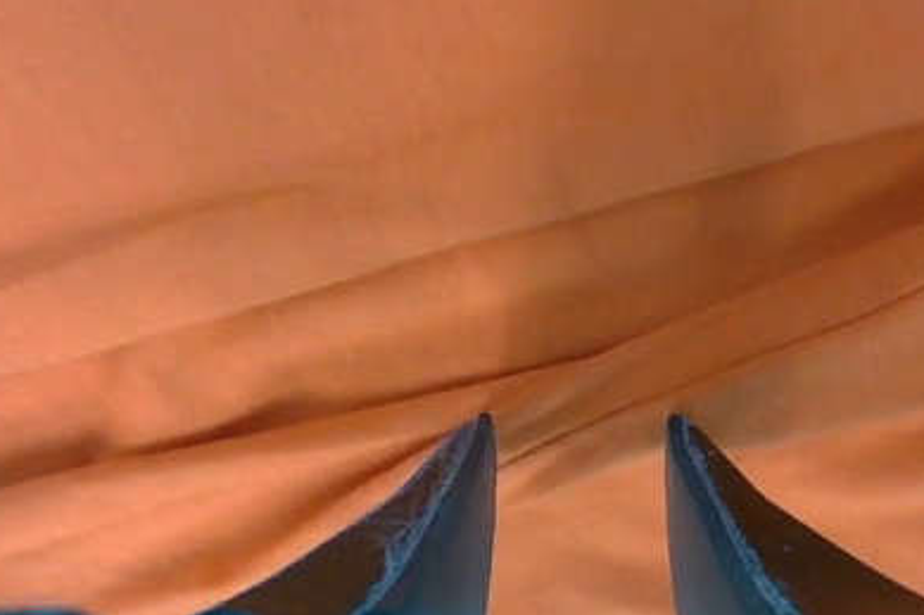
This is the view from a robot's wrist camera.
The arm's lateral step to align the jaws with the orange fabric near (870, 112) is 1.7 inches to the right.
To be level with the orange fabric, the gripper must still advance 1.2 inches.
